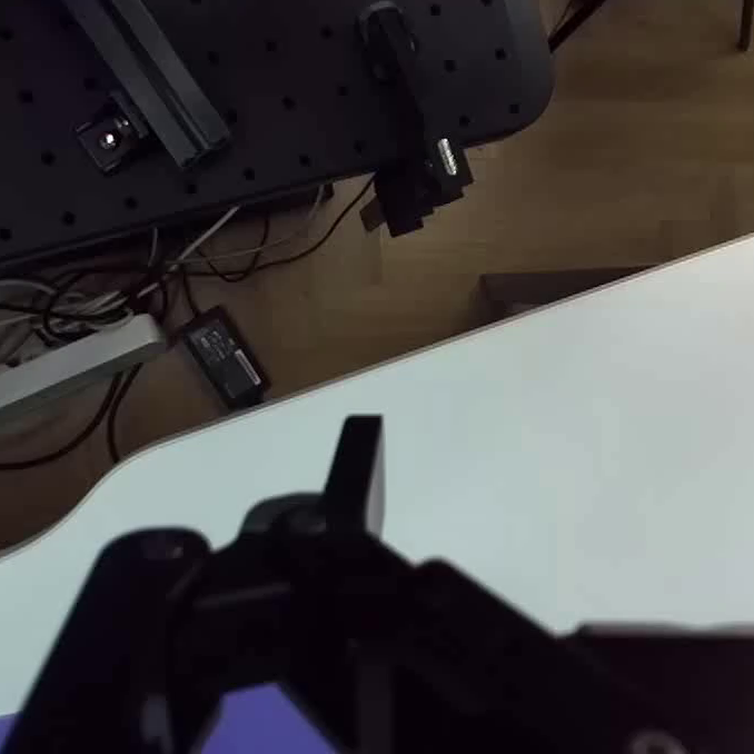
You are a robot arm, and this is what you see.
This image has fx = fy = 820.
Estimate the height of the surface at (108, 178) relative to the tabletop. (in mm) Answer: It's 34 mm up.
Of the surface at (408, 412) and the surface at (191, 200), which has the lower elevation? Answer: The surface at (408, 412) is lower.
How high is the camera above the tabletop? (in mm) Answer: It's 482 mm up.
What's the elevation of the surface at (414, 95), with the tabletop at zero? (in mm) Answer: Its height is 40 mm.
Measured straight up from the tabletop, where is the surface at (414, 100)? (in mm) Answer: It's 42 mm up.
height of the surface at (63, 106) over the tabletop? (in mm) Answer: It's 38 mm up.
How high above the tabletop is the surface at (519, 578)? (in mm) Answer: It's 0 mm up.
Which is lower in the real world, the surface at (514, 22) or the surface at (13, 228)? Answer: It's the surface at (514, 22).
